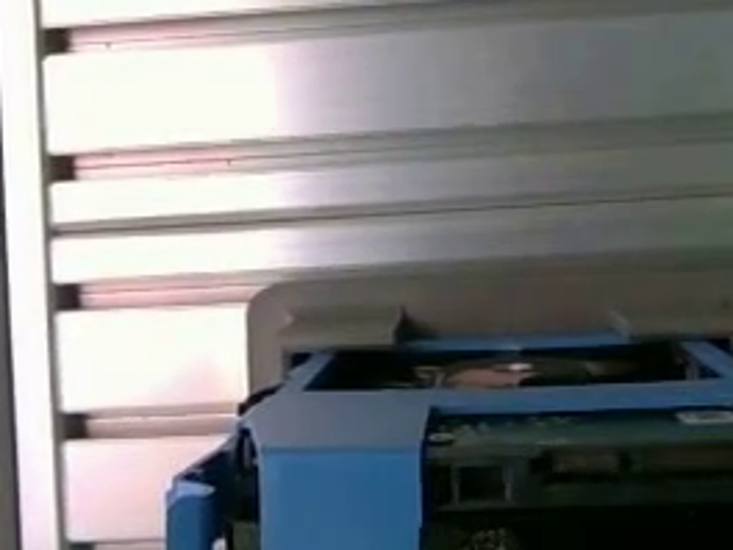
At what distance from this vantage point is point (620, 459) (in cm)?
18.1

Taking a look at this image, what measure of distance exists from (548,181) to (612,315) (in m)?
0.044

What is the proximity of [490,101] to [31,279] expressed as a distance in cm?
15.1

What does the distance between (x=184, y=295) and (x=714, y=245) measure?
6.35 inches

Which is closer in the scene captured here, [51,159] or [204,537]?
[204,537]

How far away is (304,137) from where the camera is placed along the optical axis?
0.335 metres

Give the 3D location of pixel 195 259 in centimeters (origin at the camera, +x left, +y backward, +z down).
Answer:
(5.2, -34.1, -0.5)

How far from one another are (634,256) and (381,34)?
101mm

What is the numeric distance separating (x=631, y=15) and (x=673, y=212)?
2.38 inches

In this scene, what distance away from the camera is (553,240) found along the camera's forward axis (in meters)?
0.330

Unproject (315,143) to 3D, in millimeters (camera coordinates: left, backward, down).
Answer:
(16, -336, -41)

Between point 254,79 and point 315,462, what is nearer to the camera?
point 315,462

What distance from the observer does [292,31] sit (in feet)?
1.091

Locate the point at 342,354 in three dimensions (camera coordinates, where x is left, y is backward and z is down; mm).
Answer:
(6, -291, 20)

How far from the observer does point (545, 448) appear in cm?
18.4

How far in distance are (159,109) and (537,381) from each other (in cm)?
15.3

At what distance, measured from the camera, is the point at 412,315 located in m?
0.331

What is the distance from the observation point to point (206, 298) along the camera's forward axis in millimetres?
342

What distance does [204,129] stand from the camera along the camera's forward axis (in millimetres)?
337

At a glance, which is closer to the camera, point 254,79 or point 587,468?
point 587,468

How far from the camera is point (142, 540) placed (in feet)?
1.152
